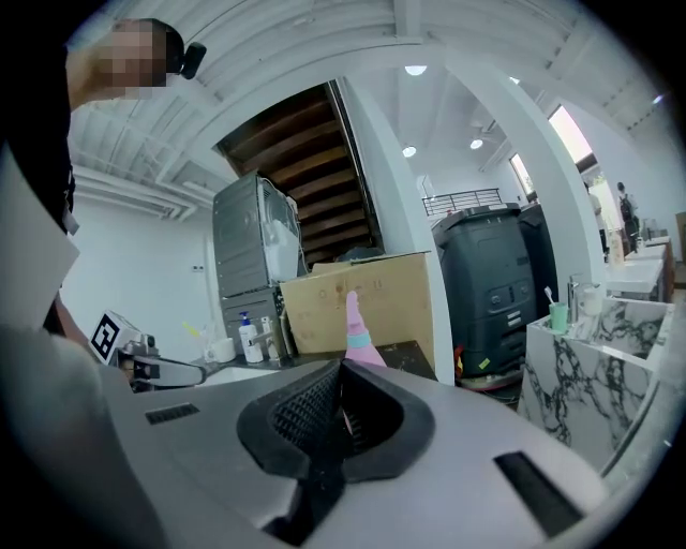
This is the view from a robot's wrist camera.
Depth-wise, the point at 268,154 or the bottle located at 358,322: which comes first?
Answer:
the bottle located at 358,322
